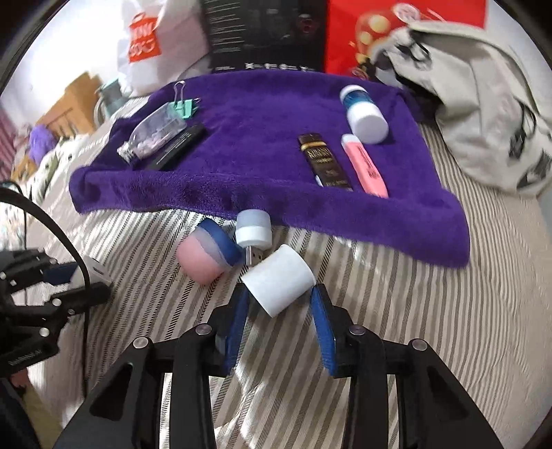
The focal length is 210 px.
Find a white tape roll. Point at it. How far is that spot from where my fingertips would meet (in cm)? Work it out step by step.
Where the fingertips would meet: pixel (282, 293), depth ≈ 12.9 cm
White tape roll: pixel (282, 276), depth ≈ 10.7 cm
Forward = object depth − fingertip depth = 10.7 − 12.9 = -2.2 cm
Right of the fingertips ≈ 0.0 cm
Down from the fingertips ≈ -1.5 cm
Distance = √(forward² + right² + down²) = √((-2.2)² + 0.0² + (-1.5)²) = 2.7 cm
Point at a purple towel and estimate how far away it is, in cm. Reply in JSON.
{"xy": [250, 162], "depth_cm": 17.5}
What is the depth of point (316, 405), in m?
0.091
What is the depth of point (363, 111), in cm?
16.0
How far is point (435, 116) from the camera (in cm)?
17.8
